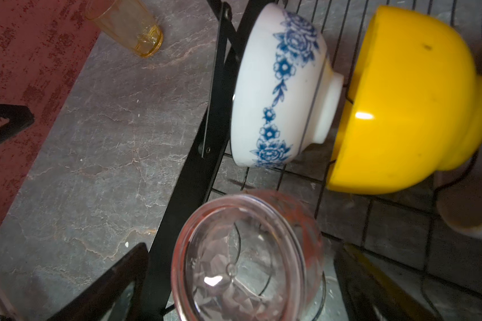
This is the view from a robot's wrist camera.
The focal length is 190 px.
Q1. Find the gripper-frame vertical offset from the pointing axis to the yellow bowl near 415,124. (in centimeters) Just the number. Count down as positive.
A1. -5.8

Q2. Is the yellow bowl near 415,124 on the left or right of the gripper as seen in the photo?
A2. right

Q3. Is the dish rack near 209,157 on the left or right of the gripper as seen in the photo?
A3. left

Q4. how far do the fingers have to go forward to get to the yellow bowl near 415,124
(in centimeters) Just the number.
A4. 1.5

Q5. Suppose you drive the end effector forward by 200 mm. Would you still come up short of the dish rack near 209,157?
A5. No.

